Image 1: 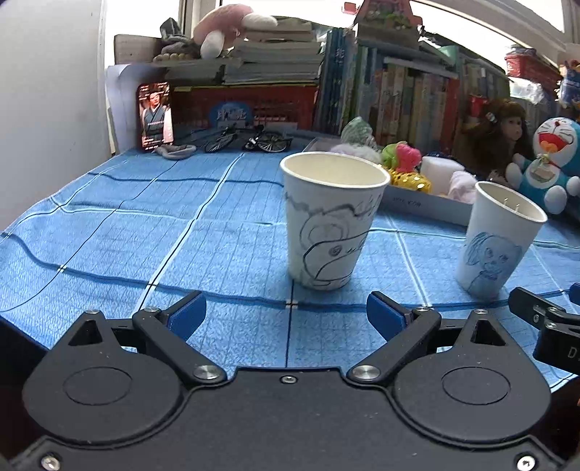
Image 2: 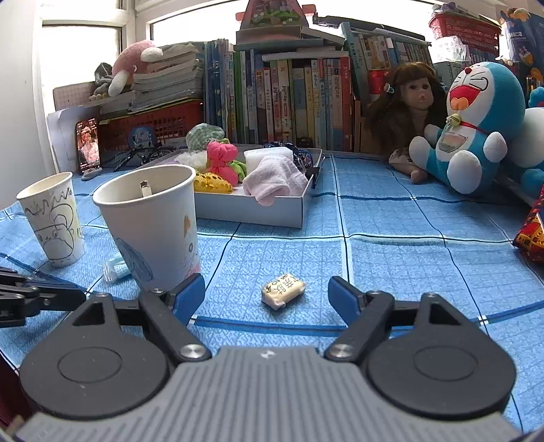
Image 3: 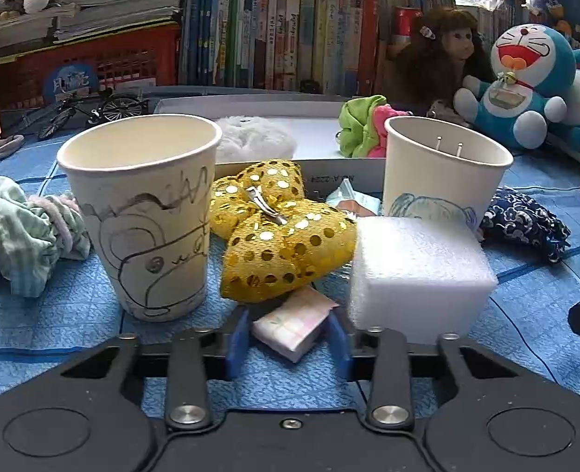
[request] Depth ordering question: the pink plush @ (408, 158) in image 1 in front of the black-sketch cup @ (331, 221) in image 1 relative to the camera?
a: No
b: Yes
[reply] a
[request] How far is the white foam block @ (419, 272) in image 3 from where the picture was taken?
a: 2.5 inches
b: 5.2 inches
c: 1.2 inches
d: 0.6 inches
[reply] b
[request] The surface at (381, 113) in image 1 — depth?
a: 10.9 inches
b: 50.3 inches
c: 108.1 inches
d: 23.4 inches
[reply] d
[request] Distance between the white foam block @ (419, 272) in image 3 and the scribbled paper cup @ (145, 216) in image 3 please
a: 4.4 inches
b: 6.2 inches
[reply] a
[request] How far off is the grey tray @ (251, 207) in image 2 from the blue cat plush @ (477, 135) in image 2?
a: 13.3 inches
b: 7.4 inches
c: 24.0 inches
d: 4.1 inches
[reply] a
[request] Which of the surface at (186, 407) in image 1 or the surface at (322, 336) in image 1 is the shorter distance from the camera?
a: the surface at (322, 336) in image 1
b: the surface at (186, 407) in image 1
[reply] b
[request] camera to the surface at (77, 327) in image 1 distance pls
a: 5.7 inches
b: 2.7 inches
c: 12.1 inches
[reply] b
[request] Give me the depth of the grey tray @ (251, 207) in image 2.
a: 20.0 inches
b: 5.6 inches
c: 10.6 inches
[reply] c
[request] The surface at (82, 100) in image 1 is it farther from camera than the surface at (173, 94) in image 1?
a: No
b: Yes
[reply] a
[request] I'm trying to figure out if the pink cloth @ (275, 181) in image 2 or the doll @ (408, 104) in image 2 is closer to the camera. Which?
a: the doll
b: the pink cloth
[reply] b
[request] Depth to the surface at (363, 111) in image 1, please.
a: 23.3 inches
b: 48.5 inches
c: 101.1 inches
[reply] a
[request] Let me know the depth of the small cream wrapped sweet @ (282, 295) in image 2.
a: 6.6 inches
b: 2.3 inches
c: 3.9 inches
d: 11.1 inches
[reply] a
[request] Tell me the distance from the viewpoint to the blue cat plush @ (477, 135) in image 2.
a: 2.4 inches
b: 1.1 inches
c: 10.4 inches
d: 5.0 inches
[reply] c
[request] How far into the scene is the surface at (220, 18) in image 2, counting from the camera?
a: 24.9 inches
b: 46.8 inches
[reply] a
